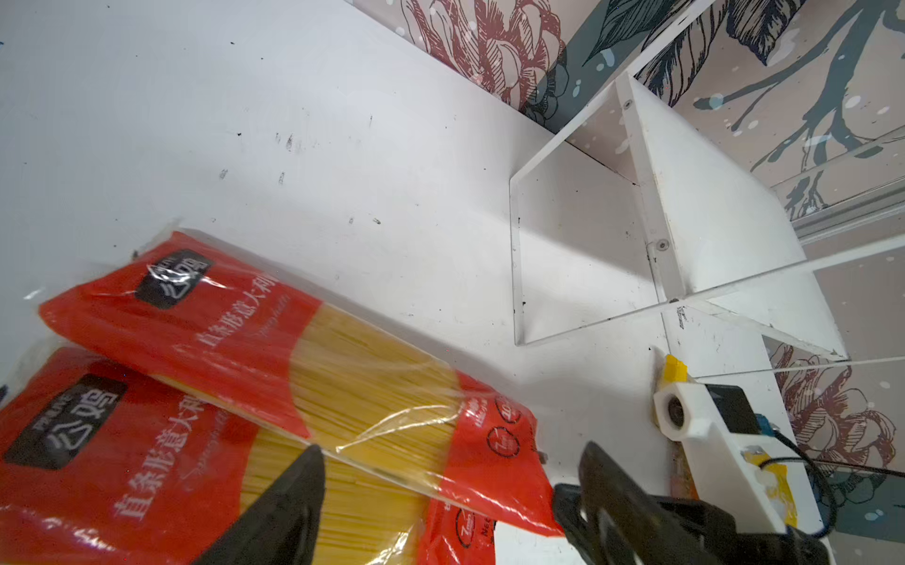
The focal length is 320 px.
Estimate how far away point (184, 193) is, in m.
0.23
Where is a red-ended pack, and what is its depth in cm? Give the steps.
Position in the image: (196, 318)
Edges: (105, 276), (546, 477)
Size in pixels = √((546 - 105)² + (477 - 276)²) = 485 px
True size ≈ 27.0 cm
Distance from the camera = focal length · true size / size in pixels = 320 · 27.0 / 485 = 17.8 cm
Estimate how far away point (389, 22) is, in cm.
42.5
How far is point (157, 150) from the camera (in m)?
0.23
